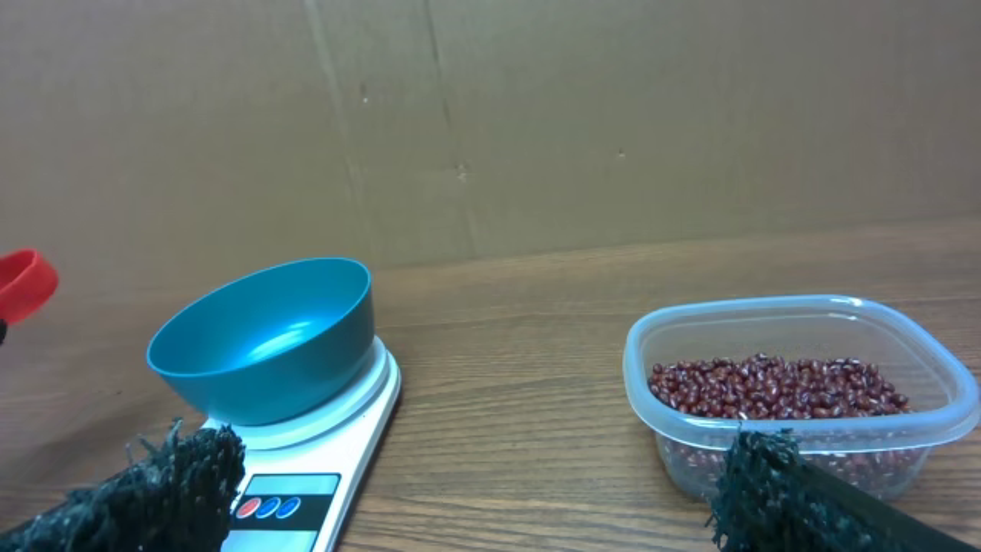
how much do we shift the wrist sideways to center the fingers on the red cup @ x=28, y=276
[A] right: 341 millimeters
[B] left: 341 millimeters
[B] left: 341 millimeters
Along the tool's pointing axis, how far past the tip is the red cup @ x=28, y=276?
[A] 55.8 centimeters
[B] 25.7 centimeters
[B] 25.7 centimeters
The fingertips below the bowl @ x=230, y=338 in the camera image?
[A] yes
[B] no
[A] yes
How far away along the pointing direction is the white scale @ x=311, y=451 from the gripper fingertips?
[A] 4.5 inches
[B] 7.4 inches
[B] 7.4 inches
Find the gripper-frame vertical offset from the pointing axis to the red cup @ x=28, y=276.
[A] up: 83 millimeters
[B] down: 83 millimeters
[B] down: 83 millimeters
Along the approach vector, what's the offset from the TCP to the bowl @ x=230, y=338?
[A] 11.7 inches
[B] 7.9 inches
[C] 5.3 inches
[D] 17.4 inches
[A] 11.7 inches
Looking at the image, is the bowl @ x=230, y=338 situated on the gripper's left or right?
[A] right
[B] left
[B] left
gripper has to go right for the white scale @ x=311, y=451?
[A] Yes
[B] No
[B] No
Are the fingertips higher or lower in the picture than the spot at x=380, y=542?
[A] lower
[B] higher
[B] higher
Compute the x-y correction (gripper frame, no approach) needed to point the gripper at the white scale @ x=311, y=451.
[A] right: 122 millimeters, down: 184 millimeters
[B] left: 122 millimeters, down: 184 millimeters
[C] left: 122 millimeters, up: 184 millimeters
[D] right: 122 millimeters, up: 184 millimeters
[B] left: 122 millimeters, down: 184 millimeters
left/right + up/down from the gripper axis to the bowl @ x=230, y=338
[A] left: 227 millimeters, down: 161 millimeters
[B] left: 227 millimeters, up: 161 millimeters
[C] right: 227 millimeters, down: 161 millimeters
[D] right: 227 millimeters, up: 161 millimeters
[A] left: 227 millimeters, down: 161 millimeters
